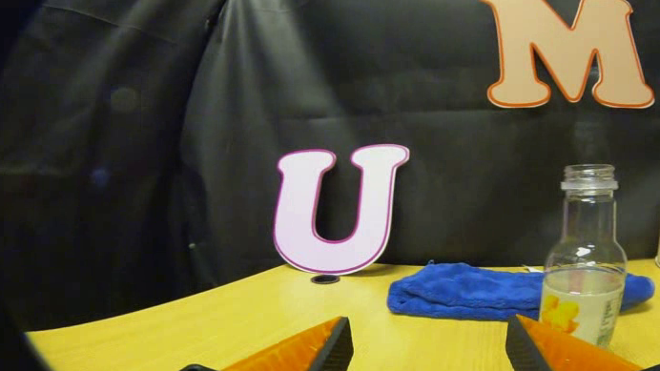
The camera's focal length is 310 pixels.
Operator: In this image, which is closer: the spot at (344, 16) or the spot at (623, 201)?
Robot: The spot at (623, 201)
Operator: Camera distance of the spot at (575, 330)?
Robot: ~134 millimetres
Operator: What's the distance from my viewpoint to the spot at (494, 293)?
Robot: ~336 millimetres
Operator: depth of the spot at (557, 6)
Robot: ~403 millimetres
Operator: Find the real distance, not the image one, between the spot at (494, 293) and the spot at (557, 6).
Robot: ~655 millimetres
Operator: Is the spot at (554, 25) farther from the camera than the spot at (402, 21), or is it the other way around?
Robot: The spot at (402, 21)
